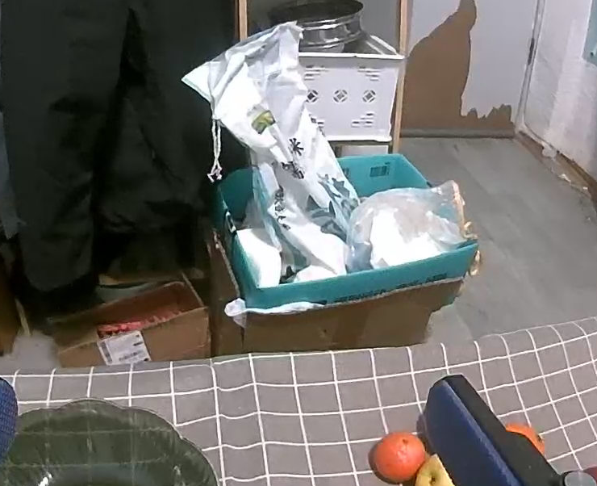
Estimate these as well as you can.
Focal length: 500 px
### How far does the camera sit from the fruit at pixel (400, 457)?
Depth: 38.5 cm.

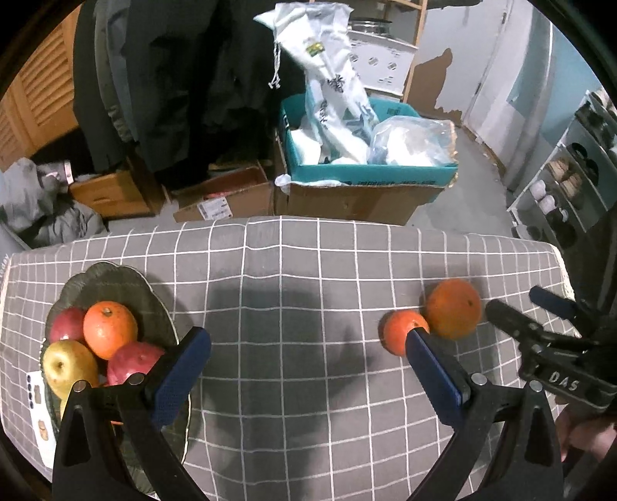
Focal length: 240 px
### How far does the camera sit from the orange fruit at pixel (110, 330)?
Depth: 15.4 cm.

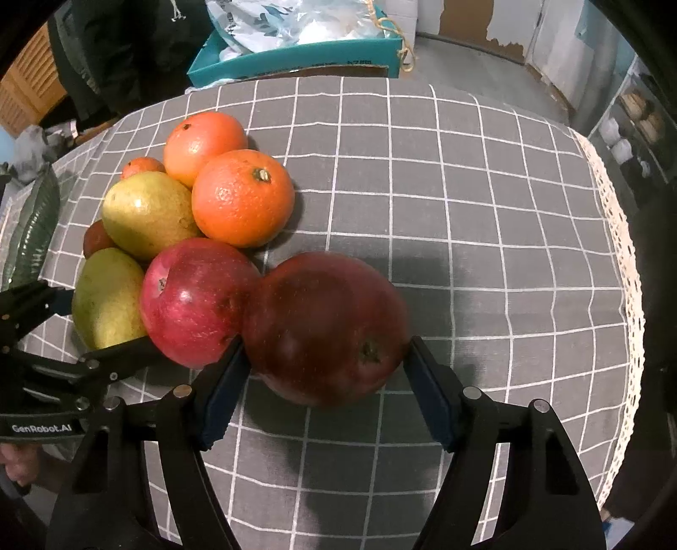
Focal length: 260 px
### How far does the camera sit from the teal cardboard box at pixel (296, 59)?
Depth: 29.5 cm.

